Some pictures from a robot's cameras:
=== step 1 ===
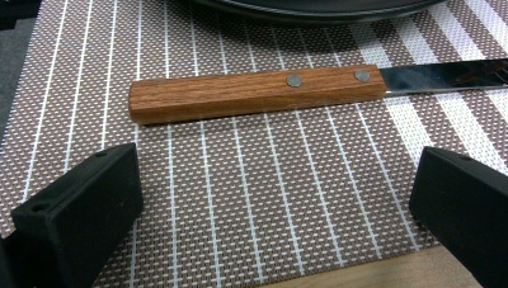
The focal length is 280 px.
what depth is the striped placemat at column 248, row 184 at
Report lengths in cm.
about 9.7 centimetres
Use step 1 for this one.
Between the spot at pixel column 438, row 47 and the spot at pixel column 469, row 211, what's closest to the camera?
the spot at pixel column 469, row 211
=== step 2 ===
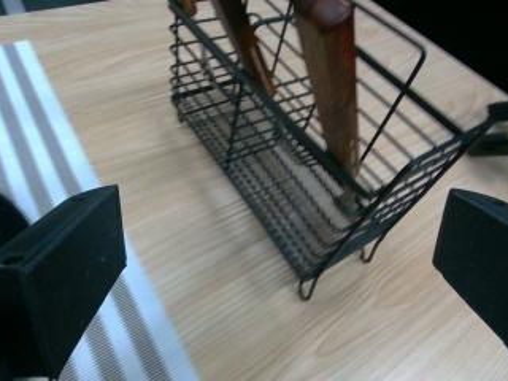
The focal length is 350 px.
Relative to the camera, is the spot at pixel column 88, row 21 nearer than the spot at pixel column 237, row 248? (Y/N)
N
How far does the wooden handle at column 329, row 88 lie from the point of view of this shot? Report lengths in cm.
about 10.4 centimetres
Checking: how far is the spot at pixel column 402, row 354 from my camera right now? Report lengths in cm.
about 23.6 centimetres
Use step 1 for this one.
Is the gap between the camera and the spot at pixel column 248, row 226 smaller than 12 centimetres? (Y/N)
Y
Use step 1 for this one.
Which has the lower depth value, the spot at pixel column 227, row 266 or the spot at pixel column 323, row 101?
the spot at pixel column 227, row 266
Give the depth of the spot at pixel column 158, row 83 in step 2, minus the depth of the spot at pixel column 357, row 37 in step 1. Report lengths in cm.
22.8 centimetres
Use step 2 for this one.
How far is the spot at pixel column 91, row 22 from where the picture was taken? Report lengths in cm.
about 40.4 centimetres
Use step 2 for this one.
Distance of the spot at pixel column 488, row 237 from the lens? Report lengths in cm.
about 7.7 centimetres
